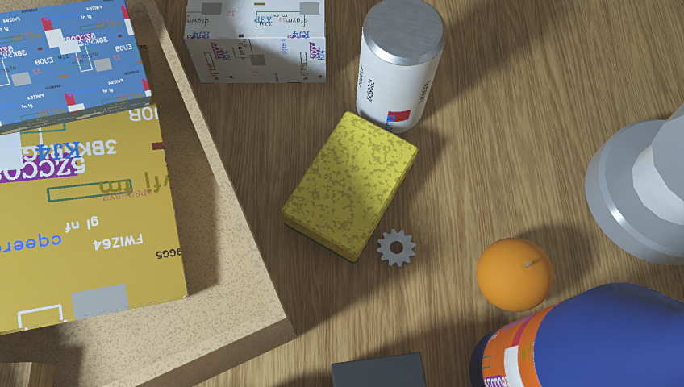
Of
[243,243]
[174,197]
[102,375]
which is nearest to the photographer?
[243,243]

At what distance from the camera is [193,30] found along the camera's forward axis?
1.551 ft

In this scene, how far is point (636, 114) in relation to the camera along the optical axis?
535mm

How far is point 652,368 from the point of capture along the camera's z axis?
22.6cm

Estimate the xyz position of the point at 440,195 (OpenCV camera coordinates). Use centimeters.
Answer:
(9.1, 0.2, 50.0)

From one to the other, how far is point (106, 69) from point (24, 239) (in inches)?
5.58

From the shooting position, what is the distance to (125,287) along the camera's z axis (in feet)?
1.373

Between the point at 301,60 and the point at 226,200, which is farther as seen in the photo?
the point at 301,60

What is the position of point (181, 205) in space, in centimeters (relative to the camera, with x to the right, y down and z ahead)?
(-14.6, 1.1, 48.8)

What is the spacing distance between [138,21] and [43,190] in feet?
0.746

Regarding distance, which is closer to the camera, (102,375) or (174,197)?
(102,375)

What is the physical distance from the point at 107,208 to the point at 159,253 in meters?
0.054

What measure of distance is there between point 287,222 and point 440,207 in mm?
141

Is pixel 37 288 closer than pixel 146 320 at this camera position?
Yes

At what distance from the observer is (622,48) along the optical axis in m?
0.563

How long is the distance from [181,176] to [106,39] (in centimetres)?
14.8

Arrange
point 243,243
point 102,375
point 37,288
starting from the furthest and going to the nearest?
point 102,375 > point 37,288 > point 243,243

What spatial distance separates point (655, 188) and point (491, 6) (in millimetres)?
258

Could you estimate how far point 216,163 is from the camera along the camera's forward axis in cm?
37.6

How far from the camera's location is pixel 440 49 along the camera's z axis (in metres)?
0.416

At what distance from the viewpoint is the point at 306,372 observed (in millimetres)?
441

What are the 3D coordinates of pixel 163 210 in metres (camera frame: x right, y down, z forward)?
(-0.148, 0.014, 0.445)

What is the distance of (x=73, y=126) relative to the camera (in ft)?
1.440
